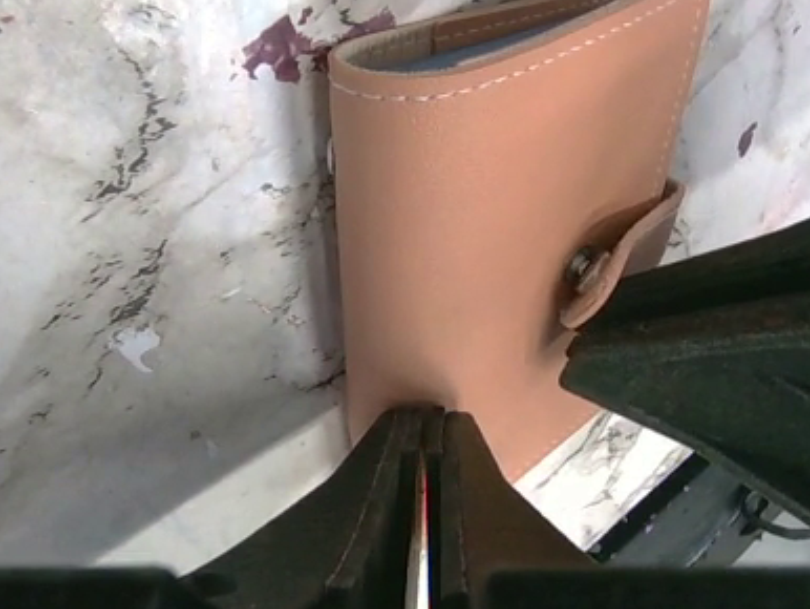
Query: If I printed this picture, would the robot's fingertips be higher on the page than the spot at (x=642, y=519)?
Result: Yes.
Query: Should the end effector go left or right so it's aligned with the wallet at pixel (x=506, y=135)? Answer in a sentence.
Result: In the photo, the wallet is found to the right of the gripper.
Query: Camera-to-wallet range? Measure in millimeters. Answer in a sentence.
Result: The wallet has a depth from the camera of 120 mm.
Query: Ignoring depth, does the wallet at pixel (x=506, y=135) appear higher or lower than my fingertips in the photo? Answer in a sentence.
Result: In the photo, the wallet at pixel (x=506, y=135) appears higher than the fingertips.
